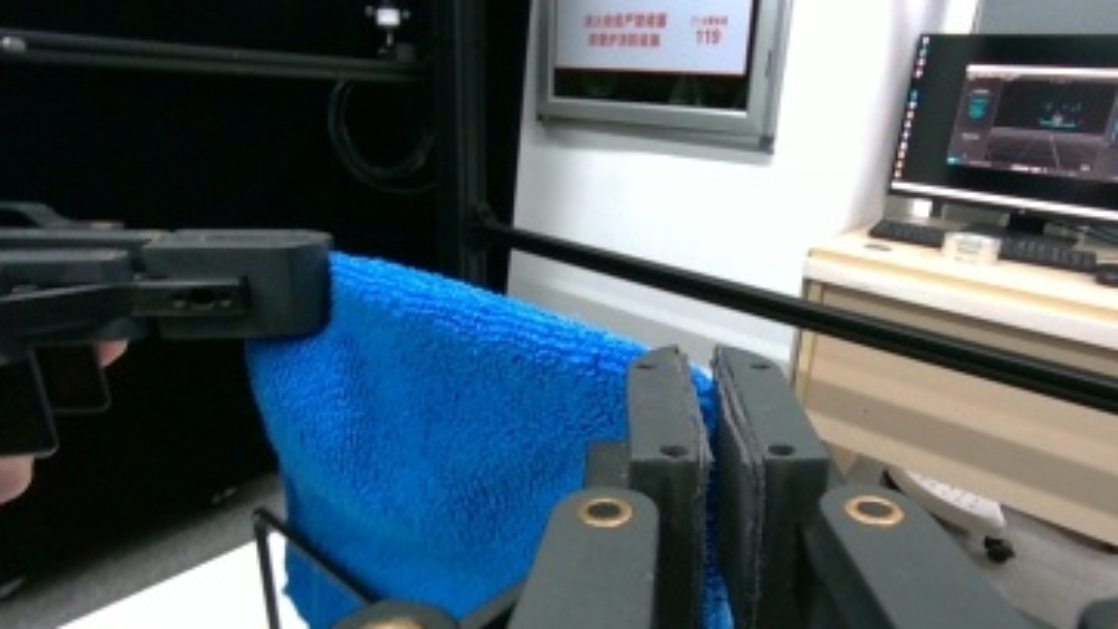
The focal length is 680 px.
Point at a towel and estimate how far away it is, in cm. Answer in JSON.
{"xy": [438, 404], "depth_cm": 16.6}
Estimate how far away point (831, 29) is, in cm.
127.0
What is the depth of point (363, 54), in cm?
135.6
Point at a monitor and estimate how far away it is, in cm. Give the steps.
Position in the image: (1069, 128)
Endpoints: (1079, 35), (1079, 224)
Size in pixels = 224 - 35 = 189 px
Real size ~ 37.3 cm
Depth = focal length * real size / size in pixels = 680 * 37.3 / 189 = 134.2 cm
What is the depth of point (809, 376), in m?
1.466
